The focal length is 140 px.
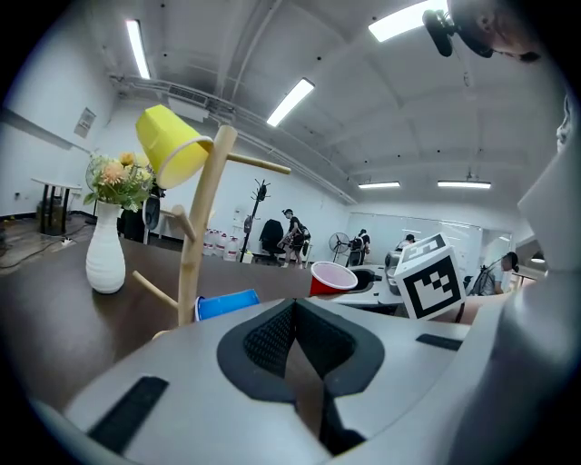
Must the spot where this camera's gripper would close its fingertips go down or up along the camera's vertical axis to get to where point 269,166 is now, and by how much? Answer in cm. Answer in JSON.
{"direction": "up", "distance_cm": 12.5}

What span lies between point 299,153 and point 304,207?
1.607 meters

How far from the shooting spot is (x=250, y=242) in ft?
11.090

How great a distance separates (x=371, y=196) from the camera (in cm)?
457.1

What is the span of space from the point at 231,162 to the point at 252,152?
0.625m

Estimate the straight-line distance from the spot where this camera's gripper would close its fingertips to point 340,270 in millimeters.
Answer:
128

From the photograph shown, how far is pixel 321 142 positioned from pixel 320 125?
611 millimetres

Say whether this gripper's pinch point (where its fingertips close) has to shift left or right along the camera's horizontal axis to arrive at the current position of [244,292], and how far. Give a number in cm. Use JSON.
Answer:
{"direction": "left", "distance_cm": 7.1}

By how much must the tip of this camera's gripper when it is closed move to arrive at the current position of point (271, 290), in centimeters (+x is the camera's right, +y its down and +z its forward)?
(-8.3, 17.5, 39.2)

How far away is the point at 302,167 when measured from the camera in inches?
131.73

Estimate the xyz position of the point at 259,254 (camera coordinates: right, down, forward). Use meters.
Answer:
(-0.850, 0.627, 3.535)

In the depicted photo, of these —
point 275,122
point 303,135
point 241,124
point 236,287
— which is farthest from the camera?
point 303,135

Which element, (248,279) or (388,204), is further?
(388,204)

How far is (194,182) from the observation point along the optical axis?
2.569 metres

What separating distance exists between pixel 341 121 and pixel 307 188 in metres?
2.104

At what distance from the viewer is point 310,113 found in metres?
2.566

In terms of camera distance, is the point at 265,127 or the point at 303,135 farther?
the point at 303,135

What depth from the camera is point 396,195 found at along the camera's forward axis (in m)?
3.827

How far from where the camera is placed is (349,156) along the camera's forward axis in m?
3.767

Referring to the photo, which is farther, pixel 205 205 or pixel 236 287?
pixel 236 287

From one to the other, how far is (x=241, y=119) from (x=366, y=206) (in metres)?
4.789

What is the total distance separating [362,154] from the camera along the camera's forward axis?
3.443 metres

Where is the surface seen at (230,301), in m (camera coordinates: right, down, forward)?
(-0.077, 0.090, 0.154)

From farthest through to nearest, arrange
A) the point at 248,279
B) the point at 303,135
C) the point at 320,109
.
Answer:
the point at 303,135 → the point at 320,109 → the point at 248,279

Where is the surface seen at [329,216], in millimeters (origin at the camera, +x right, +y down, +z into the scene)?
(1338, -514, 4752)

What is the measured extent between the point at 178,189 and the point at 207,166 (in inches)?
133.68

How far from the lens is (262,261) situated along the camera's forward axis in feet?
10.739
